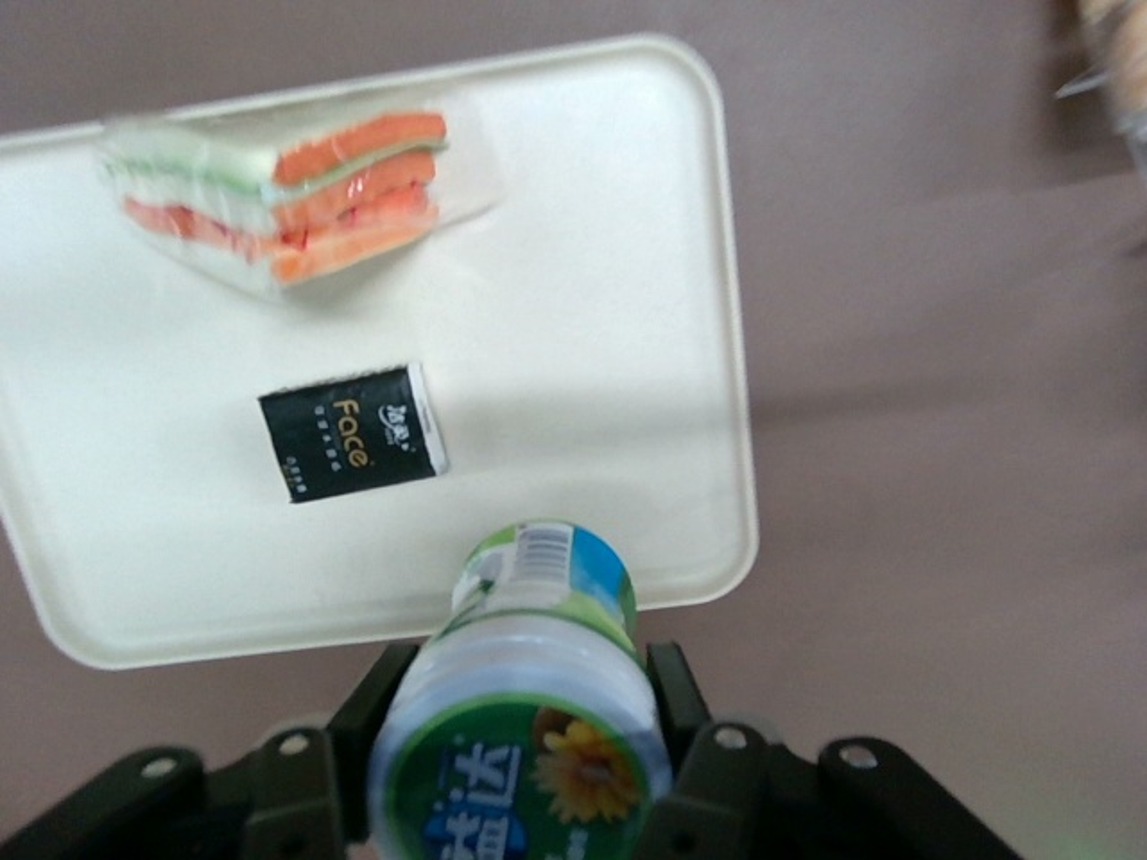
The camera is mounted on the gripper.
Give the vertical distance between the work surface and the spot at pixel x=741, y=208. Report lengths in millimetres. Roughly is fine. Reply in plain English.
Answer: Its height is 0 mm.
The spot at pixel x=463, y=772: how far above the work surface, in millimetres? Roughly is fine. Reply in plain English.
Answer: Its height is 236 mm.
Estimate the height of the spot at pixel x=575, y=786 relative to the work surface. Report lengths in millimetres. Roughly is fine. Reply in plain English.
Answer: Its height is 235 mm.
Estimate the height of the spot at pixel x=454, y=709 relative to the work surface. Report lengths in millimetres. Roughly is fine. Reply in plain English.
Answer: Its height is 234 mm.
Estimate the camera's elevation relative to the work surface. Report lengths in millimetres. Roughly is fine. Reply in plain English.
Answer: The camera is at 333 mm.
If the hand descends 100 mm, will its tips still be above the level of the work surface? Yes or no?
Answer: yes
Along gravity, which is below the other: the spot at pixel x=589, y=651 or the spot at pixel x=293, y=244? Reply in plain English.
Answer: It's the spot at pixel x=293, y=244.
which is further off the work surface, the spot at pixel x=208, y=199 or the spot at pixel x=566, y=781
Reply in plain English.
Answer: It's the spot at pixel x=566, y=781.
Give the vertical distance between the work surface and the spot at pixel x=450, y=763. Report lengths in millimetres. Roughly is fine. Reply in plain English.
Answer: Its height is 236 mm.
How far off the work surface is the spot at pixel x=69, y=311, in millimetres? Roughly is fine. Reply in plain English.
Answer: Its height is 0 mm.
